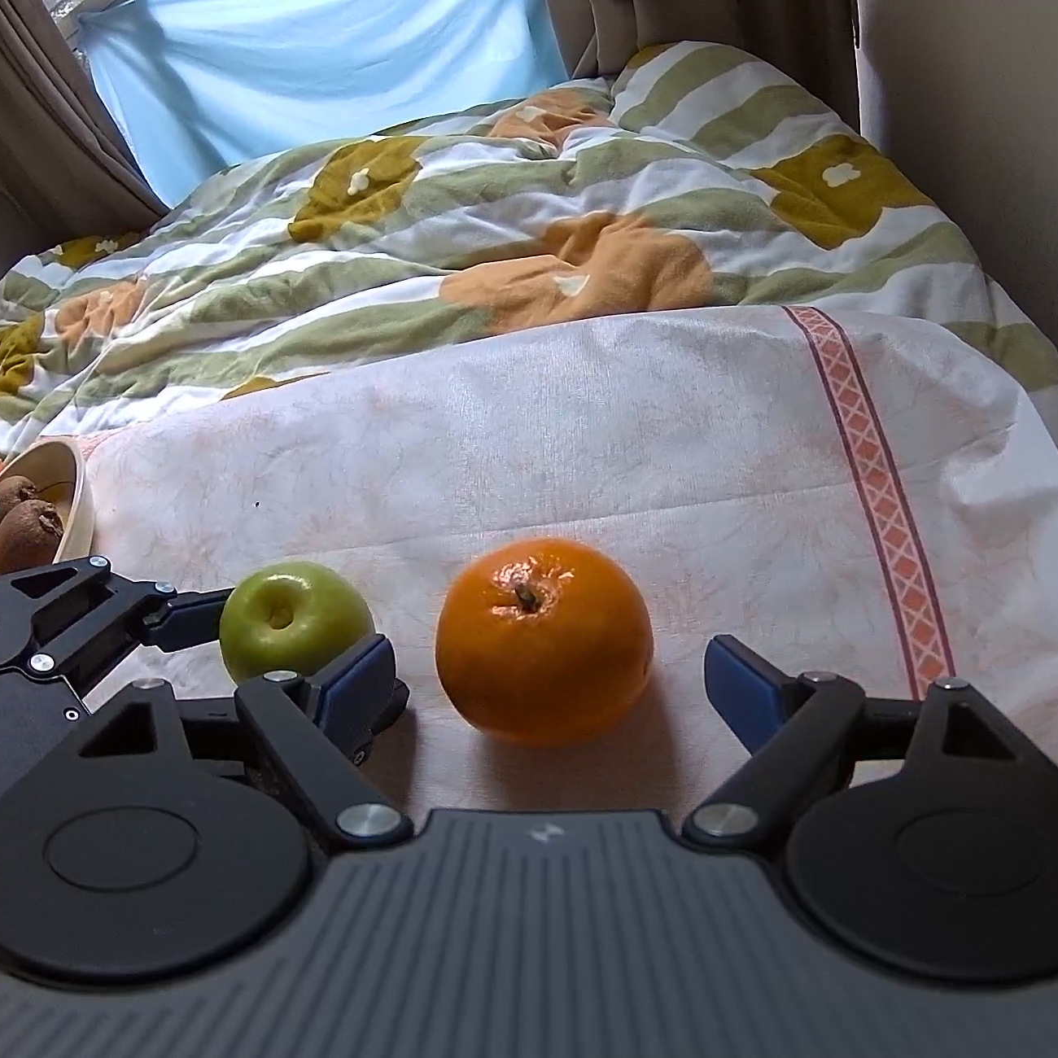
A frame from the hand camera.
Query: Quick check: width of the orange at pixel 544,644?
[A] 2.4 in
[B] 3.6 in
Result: [A]
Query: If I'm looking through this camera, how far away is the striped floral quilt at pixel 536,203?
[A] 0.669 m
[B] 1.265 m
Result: [A]
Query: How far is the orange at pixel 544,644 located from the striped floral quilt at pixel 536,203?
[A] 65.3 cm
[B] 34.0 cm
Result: [A]
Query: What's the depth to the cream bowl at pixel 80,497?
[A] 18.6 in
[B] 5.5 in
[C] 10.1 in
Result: [C]
